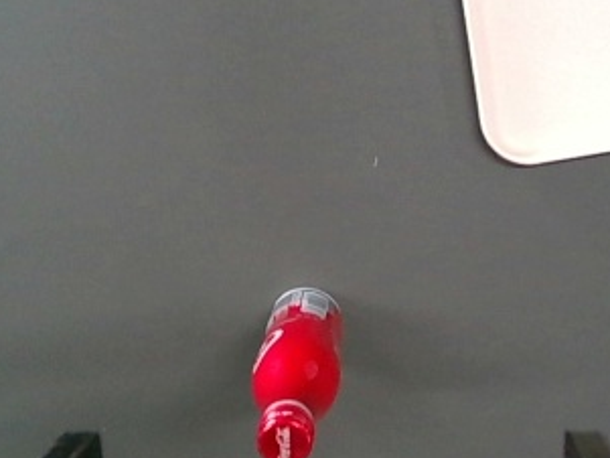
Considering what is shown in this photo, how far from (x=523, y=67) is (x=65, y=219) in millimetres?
340

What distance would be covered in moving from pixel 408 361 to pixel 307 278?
0.320 feet

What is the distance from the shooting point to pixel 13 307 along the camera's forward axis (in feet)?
1.923

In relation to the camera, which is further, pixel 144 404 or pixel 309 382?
pixel 144 404

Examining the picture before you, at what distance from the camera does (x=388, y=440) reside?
0.593 meters

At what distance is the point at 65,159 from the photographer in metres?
0.561

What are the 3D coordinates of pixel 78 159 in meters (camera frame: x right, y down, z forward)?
(-0.158, -0.050, 0.561)

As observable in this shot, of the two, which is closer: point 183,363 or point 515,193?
point 515,193

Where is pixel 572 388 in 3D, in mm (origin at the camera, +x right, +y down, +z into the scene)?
(200, 119, 577)

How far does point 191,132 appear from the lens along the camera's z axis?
1.814 feet

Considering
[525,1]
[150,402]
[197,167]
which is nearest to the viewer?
[525,1]

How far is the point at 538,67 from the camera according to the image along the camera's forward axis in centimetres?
52.8

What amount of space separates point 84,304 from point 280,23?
247mm

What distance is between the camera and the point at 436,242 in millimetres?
559

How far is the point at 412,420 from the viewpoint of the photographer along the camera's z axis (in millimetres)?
588

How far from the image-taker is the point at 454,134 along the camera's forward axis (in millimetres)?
543

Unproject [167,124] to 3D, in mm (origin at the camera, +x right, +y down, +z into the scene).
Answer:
(-95, -74, 552)

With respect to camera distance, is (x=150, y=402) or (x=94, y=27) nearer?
(x=94, y=27)

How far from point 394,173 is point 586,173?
0.138m

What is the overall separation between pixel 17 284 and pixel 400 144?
0.292 m

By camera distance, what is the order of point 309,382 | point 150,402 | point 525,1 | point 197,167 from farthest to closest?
point 150,402 → point 197,167 → point 525,1 → point 309,382

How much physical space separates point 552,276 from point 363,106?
0.185m

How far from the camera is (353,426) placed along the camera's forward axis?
1.942 feet
